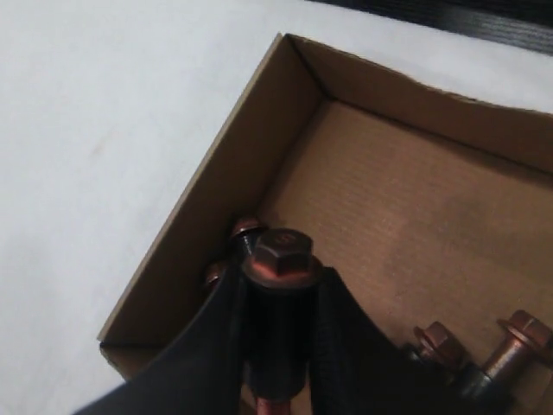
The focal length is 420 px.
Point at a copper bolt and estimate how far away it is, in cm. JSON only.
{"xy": [529, 339], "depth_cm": 14.6}
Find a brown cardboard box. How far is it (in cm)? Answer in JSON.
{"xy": [417, 185], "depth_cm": 18.8}
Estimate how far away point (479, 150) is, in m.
0.181
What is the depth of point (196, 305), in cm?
20.4
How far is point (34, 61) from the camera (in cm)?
35.2
